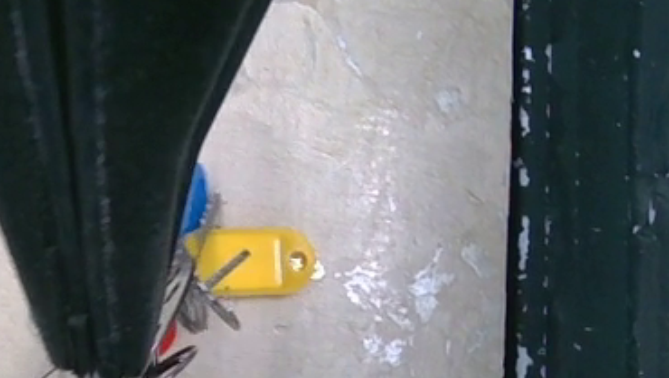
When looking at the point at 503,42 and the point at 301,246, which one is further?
the point at 503,42

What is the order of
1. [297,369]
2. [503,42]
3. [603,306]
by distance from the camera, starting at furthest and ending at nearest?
[503,42] > [603,306] > [297,369]

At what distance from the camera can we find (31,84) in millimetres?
59

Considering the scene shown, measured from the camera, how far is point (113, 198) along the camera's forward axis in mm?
67

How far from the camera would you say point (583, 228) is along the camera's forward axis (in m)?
0.29

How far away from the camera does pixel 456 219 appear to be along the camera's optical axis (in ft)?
0.93

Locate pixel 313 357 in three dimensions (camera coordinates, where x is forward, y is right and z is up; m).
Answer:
(0.257, -0.007, -0.056)

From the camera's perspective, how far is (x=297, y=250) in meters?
0.26

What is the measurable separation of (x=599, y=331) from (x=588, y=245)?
0.100 ft

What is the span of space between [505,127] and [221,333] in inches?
5.03

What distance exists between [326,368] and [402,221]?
0.190 ft

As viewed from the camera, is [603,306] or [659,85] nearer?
[603,306]

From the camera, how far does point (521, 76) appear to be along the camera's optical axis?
304 mm

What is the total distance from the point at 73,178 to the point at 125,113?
0.01 metres

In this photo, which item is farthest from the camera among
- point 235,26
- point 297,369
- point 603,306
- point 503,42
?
point 503,42

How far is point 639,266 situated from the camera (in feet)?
0.95

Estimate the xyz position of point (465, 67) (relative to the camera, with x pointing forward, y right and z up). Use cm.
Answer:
(30.1, 4.6, 4.3)

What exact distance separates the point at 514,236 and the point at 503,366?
46mm

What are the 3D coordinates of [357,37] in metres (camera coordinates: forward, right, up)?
(0.293, 0.007, 0.054)

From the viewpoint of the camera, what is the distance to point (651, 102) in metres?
0.31

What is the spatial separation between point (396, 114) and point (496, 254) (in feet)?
0.20

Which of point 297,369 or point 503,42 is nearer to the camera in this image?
point 297,369

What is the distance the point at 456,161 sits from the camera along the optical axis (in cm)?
29.0
